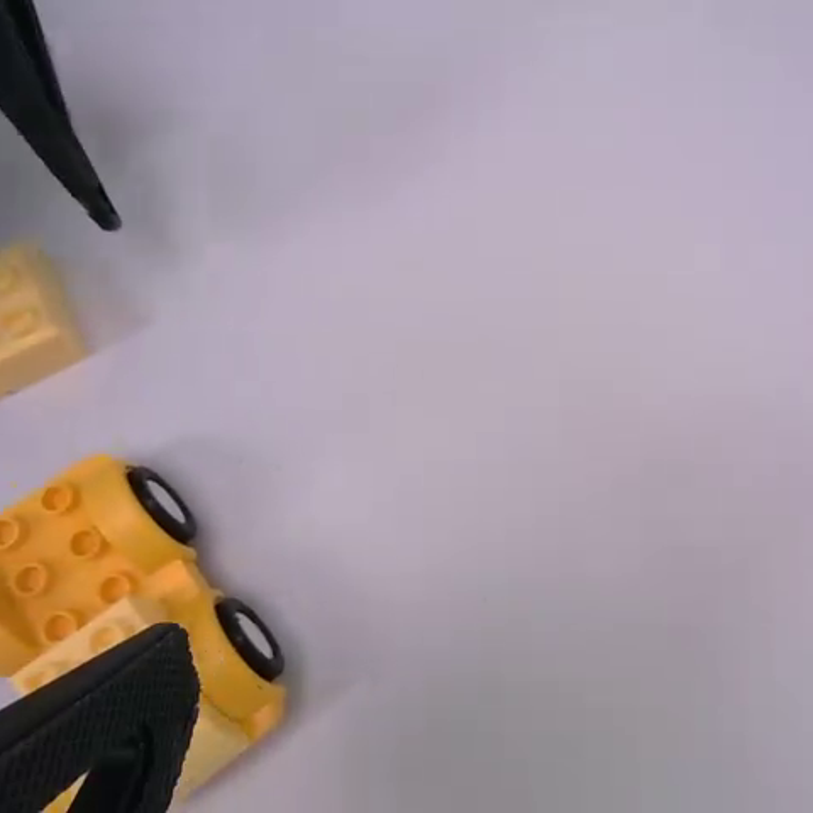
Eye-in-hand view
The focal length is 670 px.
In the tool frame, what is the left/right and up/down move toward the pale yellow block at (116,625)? The sideways and vertical offset from the gripper's axis to the pale yellow block at (116,625) is 0.095 m left and 0.042 m down.
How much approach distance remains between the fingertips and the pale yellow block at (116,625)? The pale yellow block at (116,625) lies ahead of the gripper tips, along the gripper axis, by 0.050 m.
